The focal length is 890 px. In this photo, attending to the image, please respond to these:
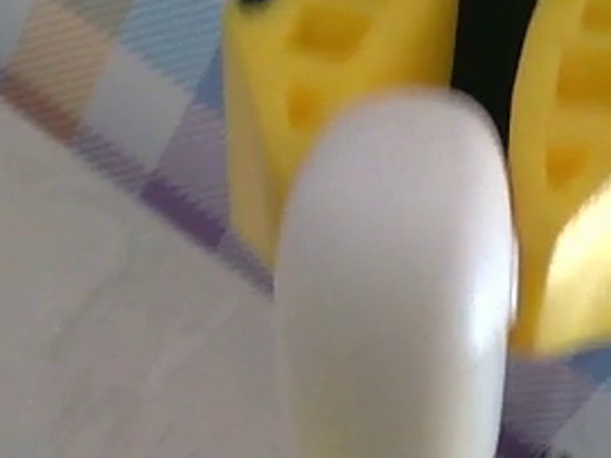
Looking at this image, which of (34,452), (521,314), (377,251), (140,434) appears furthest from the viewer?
(140,434)

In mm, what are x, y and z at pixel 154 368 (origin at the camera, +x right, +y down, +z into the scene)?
(-103, 96, 608)

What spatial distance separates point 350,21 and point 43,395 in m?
0.474

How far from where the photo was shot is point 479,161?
3.01 inches

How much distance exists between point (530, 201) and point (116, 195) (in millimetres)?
686

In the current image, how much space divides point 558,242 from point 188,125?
2.431 feet

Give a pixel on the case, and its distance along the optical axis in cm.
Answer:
[393,335], 7.1 cm

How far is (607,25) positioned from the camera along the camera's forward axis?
0.360 feet

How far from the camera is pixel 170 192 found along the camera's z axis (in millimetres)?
839

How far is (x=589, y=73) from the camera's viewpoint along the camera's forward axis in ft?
0.345

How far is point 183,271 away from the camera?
71.4 centimetres

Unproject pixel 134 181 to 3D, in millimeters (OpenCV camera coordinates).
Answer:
(-162, -44, 849)

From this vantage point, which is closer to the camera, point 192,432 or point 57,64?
point 192,432

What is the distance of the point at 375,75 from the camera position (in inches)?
4.14

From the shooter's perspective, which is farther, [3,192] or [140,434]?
[3,192]

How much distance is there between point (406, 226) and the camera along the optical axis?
72 millimetres

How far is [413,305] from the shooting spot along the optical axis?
71 mm
